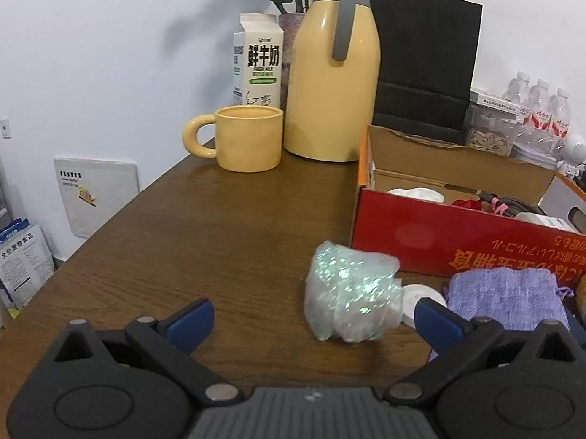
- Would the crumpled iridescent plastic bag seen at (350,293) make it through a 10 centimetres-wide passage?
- Yes.
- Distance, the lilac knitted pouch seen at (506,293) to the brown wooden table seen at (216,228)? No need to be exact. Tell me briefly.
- They're about 26 centimetres apart.
